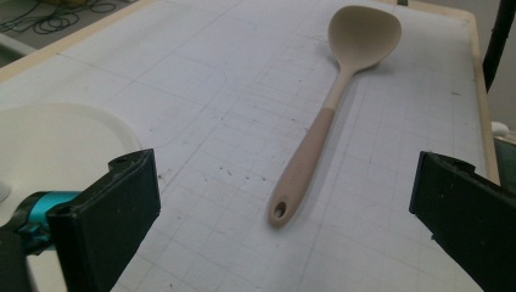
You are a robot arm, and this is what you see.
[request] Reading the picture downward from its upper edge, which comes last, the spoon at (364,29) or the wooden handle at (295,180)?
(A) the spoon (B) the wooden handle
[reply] B
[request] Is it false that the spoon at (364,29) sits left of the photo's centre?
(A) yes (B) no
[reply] A
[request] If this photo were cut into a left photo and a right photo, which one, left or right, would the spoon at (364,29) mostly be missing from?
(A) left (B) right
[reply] A
